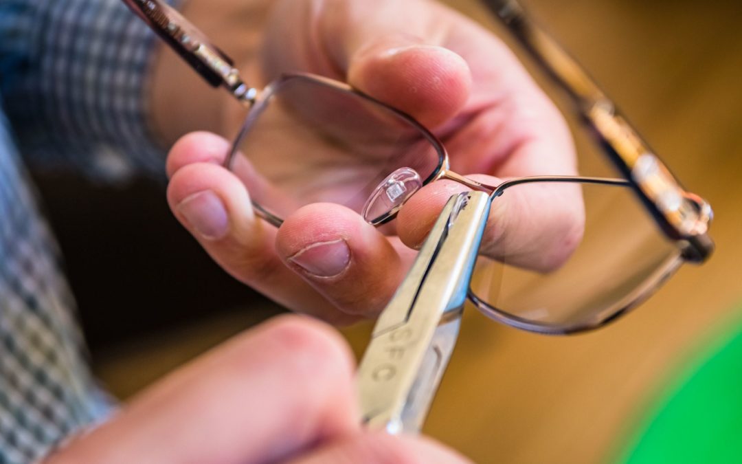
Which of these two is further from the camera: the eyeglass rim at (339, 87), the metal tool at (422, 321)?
the eyeglass rim
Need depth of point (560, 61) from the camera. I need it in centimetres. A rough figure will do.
30cm
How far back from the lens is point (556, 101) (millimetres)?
296mm
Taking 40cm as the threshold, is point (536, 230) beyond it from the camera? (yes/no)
no
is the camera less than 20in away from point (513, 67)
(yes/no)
yes
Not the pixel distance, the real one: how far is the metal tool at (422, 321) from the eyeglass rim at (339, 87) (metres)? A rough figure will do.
0.11m
